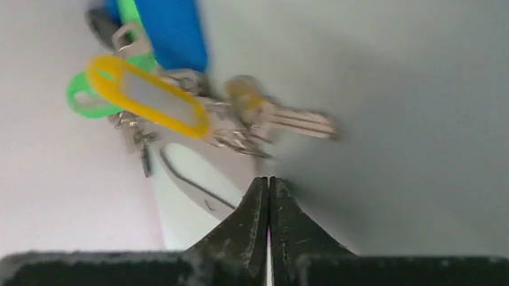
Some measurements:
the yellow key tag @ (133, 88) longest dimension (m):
0.049
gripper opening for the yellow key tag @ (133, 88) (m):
0.016
